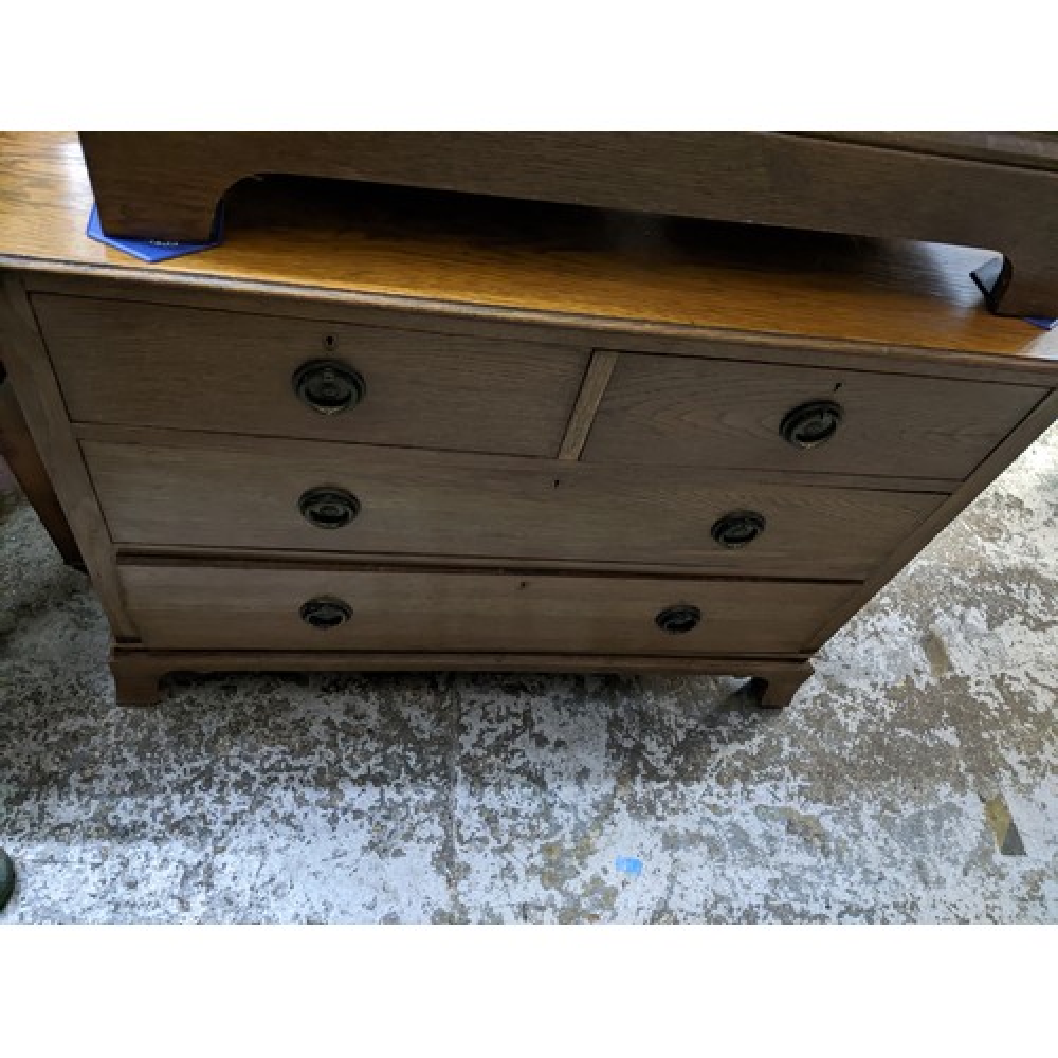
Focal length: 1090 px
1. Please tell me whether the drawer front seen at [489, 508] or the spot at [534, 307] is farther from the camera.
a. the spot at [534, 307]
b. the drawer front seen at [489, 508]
b
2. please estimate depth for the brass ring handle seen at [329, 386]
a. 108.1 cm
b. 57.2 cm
a
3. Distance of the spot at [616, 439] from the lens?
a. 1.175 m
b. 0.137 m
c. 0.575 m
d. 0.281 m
a
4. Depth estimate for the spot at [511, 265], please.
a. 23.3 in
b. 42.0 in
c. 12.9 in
b
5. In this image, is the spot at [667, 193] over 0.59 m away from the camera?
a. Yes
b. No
a
